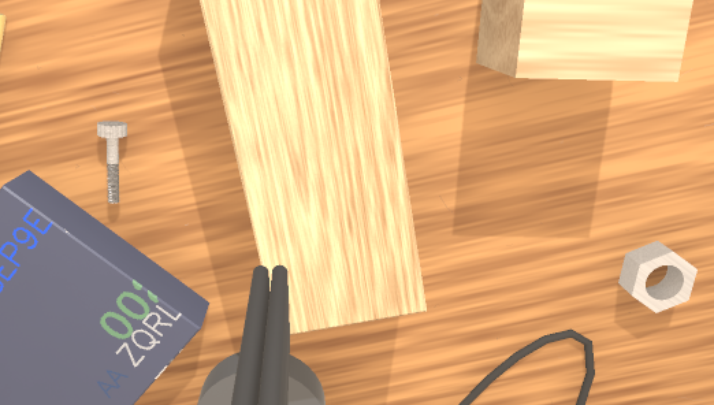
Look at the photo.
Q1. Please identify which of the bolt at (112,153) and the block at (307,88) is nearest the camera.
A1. block

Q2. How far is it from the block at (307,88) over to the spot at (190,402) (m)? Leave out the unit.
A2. 0.177

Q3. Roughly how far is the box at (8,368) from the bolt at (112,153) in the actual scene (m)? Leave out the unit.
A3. 0.105

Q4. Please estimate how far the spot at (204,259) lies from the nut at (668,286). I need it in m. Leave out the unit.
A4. 0.210

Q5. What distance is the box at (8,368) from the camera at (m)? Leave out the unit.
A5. 0.272

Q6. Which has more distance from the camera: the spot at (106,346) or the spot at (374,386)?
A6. spot at (374,386)

